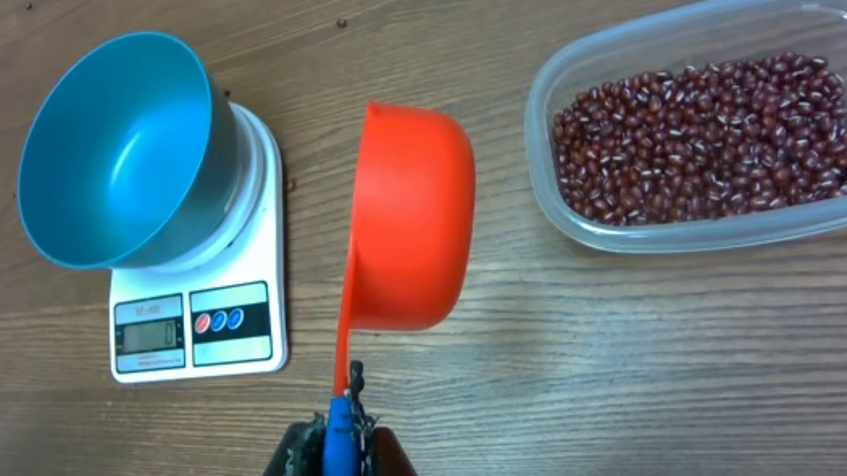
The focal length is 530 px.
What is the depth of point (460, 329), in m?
0.331
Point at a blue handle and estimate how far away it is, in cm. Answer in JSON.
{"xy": [341, 465], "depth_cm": 7.6}
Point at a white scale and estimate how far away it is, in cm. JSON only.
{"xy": [197, 310], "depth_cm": 38.5}
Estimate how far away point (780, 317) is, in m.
0.271
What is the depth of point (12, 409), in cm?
45.9
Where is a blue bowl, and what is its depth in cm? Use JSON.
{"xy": [126, 176], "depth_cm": 41.7}
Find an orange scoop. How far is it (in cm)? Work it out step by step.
Pixel: (417, 165)
Endpoints: (349, 248), (467, 262)
Span in the image = sqrt((467 - 349)**2 + (262 - 248)**2) = 119 px
True span ~ 2.8 cm
Depth = focal length * true span / span in the image = 530 * 2.8 / 119 = 12.5 cm
